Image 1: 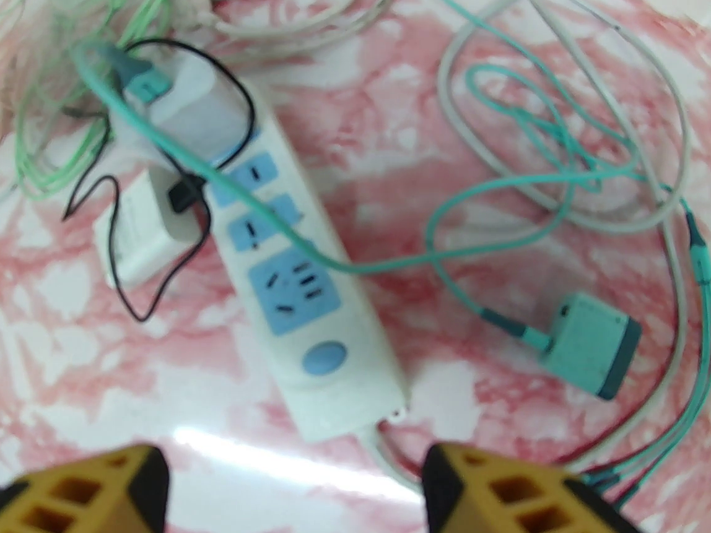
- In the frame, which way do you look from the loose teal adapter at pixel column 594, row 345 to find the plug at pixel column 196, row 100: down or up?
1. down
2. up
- 2
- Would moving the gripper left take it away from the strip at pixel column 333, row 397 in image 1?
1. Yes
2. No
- 1
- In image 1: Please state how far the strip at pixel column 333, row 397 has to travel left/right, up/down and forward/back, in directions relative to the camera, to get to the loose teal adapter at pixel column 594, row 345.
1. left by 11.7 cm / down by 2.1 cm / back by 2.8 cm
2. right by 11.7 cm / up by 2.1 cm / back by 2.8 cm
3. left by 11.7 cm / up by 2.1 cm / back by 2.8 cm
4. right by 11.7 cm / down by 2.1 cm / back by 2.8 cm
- 2
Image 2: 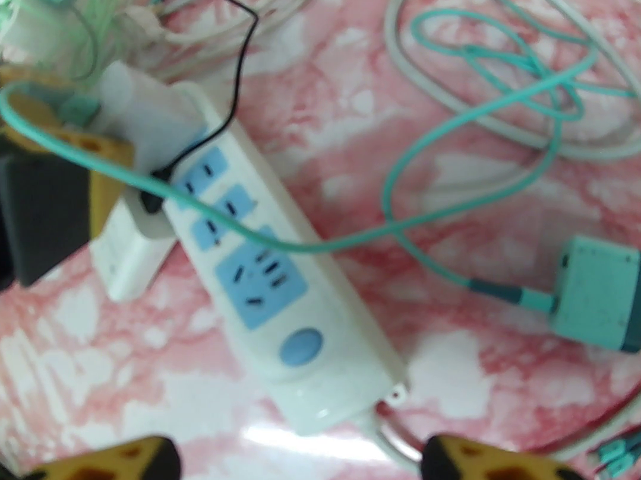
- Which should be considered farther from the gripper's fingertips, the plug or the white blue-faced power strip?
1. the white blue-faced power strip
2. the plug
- 2
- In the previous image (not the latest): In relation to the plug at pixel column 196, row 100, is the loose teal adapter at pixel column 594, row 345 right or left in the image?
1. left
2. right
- 2
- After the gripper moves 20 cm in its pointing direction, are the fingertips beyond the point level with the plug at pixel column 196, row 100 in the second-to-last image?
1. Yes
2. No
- 1
